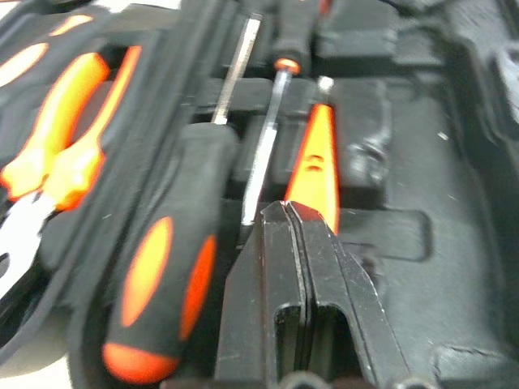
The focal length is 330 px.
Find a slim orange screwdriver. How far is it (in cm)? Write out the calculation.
Position in the image: (312, 185)
Edges: (294, 168), (336, 168)
Span in pixels = 336 − 294 = 42 px
Actual span ≈ 1.5 cm
Depth = focal length × actual span ÷ span in pixels = 330 × 1.5 ÷ 42 = 11.8 cm
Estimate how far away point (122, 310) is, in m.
0.09
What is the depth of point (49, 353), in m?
0.10
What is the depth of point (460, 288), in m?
0.10
